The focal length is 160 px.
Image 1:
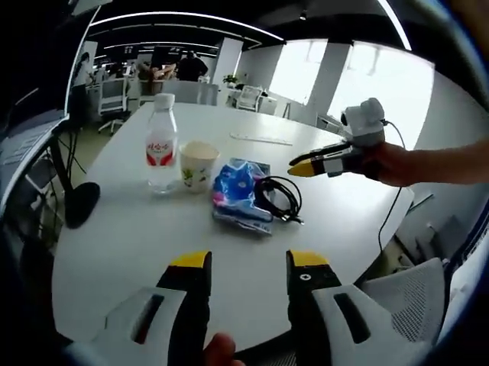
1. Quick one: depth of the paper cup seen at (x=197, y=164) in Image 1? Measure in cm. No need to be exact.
The range from the camera to the paper cup seen at (x=197, y=164) in Image 1 is 25 centimeters.
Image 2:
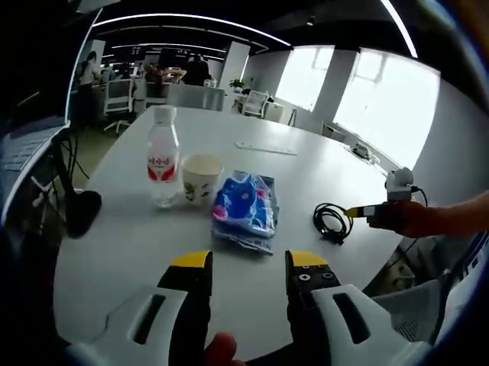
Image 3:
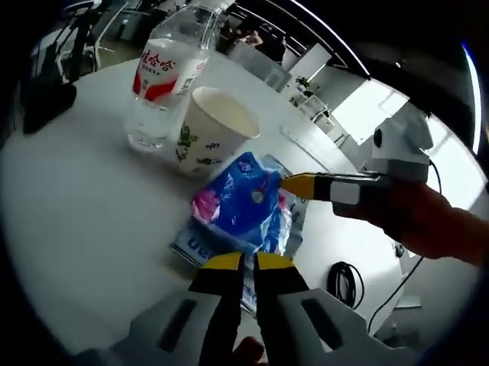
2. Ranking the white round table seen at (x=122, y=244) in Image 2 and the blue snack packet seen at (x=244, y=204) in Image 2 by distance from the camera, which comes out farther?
Of the white round table seen at (x=122, y=244) in Image 2 and the blue snack packet seen at (x=244, y=204) in Image 2, the one farther from the camera is the blue snack packet.
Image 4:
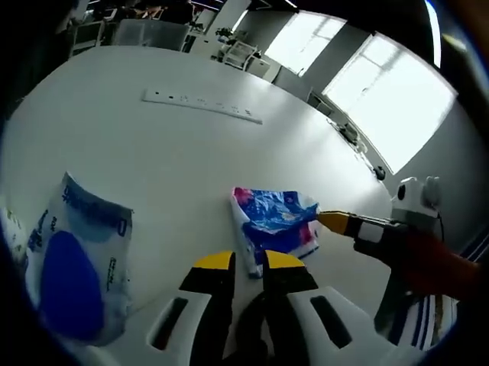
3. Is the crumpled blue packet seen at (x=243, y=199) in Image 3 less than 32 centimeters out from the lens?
yes
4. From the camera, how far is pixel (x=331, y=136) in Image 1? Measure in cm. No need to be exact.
As far as I can tell, pixel (x=331, y=136) in Image 1 is 134 centimeters from the camera.
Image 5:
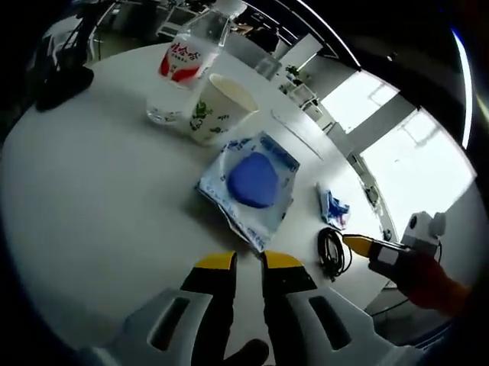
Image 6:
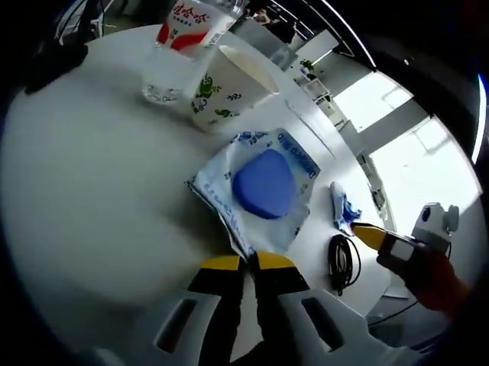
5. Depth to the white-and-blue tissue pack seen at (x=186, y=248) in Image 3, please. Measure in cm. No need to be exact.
The estimated depth of the white-and-blue tissue pack seen at (x=186, y=248) in Image 3 from the camera is 10 centimeters.
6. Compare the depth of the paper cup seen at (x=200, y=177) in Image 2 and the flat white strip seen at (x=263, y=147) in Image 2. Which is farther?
Of the paper cup seen at (x=200, y=177) in Image 2 and the flat white strip seen at (x=263, y=147) in Image 2, the one with the larger depth is the flat white strip.
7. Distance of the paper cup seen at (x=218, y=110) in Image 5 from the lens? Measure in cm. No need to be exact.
Relative to the camera, the paper cup seen at (x=218, y=110) in Image 5 sits at a depth of 16 centimeters.
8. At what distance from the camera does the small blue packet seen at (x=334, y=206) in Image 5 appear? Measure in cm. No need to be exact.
The distance from the camera to the small blue packet seen at (x=334, y=206) in Image 5 comes out to 35 centimeters.
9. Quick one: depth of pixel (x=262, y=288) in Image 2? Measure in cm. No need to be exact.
The range from the camera to pixel (x=262, y=288) in Image 2 is 19 centimeters.
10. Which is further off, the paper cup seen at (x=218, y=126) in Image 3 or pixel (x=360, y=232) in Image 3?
Seen from the camera, of the paper cup seen at (x=218, y=126) in Image 3 and pixel (x=360, y=232) in Image 3 the further one is pixel (x=360, y=232) in Image 3.
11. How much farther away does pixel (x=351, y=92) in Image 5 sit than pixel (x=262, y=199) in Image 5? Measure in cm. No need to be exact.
From the viewpoint, pixel (x=351, y=92) in Image 5 is farther than pixel (x=262, y=199) in Image 5 by approximately 299 centimeters.
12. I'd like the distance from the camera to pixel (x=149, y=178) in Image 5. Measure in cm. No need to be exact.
The z-distance from the camera to pixel (x=149, y=178) in Image 5 is 13 centimeters.
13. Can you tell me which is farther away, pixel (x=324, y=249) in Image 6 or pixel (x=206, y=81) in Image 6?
Of pixel (x=324, y=249) in Image 6 and pixel (x=206, y=81) in Image 6, the one with the larger depth is pixel (x=324, y=249) in Image 6.
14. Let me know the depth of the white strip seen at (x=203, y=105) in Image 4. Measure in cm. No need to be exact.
Relative to the camera, the white strip seen at (x=203, y=105) in Image 4 sits at a depth of 31 centimeters.
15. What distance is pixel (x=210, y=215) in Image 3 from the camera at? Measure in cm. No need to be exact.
The camera is separated from pixel (x=210, y=215) in Image 3 by 13 centimeters.
